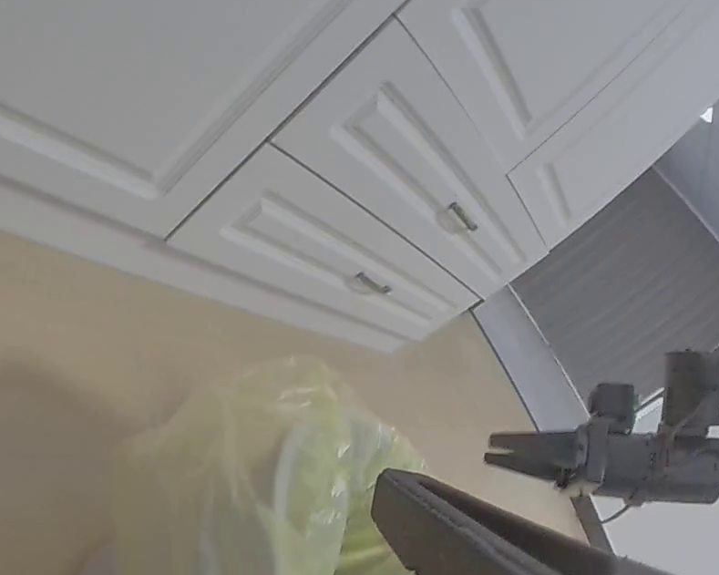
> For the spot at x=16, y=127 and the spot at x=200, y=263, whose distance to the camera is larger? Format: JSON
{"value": "spot at x=200, y=263"}
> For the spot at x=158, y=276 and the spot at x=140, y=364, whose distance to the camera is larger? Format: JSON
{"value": "spot at x=158, y=276"}
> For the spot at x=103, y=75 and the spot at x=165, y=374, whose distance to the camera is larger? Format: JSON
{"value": "spot at x=165, y=374"}
